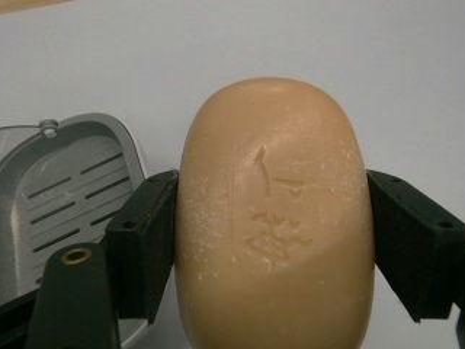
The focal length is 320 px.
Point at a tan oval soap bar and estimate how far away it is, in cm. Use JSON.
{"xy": [273, 236], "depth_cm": 7.3}
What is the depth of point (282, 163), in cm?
7.8
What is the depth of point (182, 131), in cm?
24.0
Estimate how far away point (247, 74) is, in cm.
27.8
